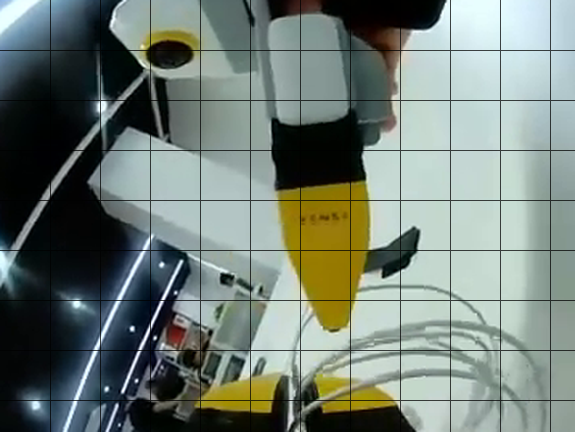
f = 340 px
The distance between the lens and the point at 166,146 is 2.97 m.
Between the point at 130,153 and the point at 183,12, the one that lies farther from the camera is the point at 130,153.
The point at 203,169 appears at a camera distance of 2.93 m.
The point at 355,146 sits 0.10 m from the camera.
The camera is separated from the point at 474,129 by 0.21 m.
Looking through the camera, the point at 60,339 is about 3.22 m away.
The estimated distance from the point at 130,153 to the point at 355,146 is 3.20 m.
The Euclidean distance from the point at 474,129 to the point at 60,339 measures 4.44 m.
